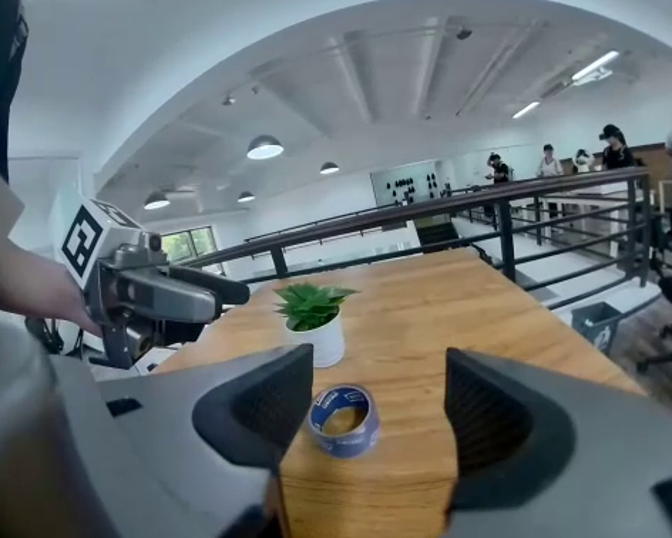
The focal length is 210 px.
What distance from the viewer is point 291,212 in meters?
6.586

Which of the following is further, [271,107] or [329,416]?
[271,107]

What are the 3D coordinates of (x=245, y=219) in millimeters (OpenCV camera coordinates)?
(-3032, -1570, 6958)

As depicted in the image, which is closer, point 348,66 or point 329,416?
point 329,416

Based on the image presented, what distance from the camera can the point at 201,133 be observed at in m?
3.766

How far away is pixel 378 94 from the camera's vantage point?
13.203 ft

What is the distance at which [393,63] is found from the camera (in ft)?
9.454

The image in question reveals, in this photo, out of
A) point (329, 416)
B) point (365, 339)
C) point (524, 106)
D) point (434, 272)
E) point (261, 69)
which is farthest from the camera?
point (524, 106)

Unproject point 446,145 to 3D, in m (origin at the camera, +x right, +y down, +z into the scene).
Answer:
(3.122, -3.595, 5.095)

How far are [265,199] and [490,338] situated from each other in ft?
23.574

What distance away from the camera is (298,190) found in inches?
249.87

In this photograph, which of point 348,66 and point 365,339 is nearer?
point 365,339

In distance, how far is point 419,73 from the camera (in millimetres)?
3158

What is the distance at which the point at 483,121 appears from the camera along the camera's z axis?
14.679ft

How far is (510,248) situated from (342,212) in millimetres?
5687

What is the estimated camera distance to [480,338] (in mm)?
339

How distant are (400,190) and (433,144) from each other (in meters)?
1.695

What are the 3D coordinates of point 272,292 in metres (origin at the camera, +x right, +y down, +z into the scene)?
(-0.285, 0.106, 0.975)

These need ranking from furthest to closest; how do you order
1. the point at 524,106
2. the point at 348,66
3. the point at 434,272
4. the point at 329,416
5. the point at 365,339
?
the point at 524,106, the point at 348,66, the point at 434,272, the point at 365,339, the point at 329,416

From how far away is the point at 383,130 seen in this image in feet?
17.638

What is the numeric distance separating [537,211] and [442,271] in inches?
100.72

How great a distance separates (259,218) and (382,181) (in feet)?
13.302

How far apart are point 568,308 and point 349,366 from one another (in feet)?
4.967
